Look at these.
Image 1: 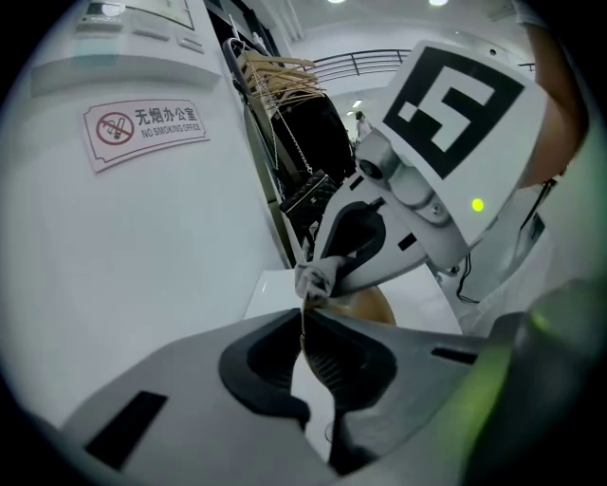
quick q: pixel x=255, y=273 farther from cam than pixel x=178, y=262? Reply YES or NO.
YES
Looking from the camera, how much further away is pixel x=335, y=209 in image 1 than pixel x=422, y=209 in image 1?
approximately 6.9 cm
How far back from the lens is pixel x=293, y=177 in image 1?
approximately 45.0 cm
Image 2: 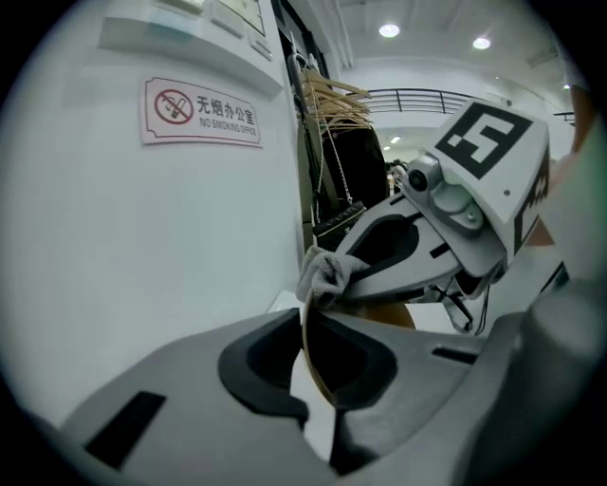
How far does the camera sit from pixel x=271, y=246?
approximately 34.9 cm
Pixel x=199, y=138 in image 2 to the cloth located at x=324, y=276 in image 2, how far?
approximately 26.8 cm
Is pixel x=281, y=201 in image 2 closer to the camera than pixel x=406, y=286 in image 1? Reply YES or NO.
NO
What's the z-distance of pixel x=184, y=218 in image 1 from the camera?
approximately 20.8 cm
